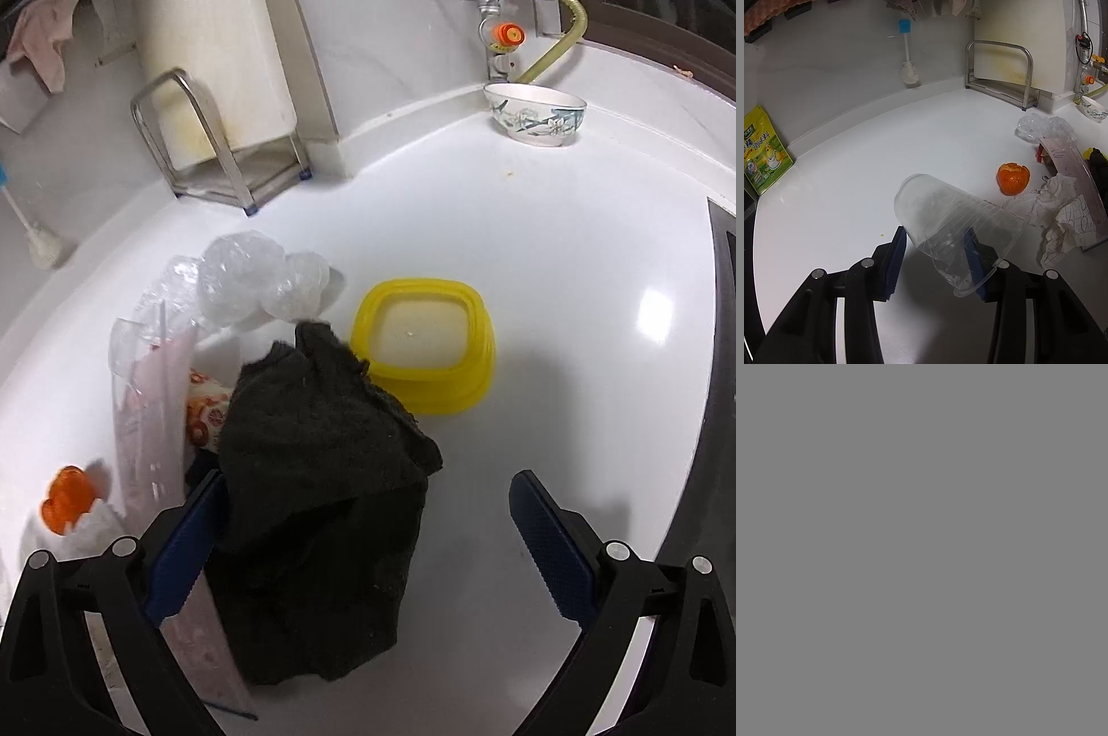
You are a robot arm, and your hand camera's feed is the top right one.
What distance is the spot at pixel x=1072, y=243 from the camera at? Roughly is fine. Reply in plain English.
In camera coordinates, the spot at pixel x=1072, y=243 has a depth of 0.10 meters.

How much distance separates the camera from the spot at pixel x=854, y=199? Roughly is fine. Reply in plain English.
From where the picture was taken, the spot at pixel x=854, y=199 is about 0.22 meters away.

how far away is the white counter located at x=851, y=157 from the camera in this shot
Roughly is fine. Reply in plain English.
The white counter located at x=851, y=157 has a depth from the camera of 0.29 meters.

Along the viewing direction, how far away is the spot at pixel x=812, y=238? Roughly is fine. Reply in plain English.
In camera coordinates, the spot at pixel x=812, y=238 has a depth of 0.18 meters.

From where the camera stands, is the spot at pixel x=929, y=278 or the orange peel located at x=1013, y=178 closer? Reply in plain English.
Of the spot at pixel x=929, y=278 and the orange peel located at x=1013, y=178, the shallower in depth is the spot at pixel x=929, y=278.

Does the spot at pixel x=1069, y=135 lie beyond 0.099 meters of the camera?
yes

Are the camera and the spot at pixel x=865, y=198 separated by more than 0.1 meters?
yes

Estimate how far from the lens the spot at pixel x=1065, y=152 is. Roughly is fine. Reply in plain English.
The camera sees the spot at pixel x=1065, y=152 at a depth of 0.18 meters.

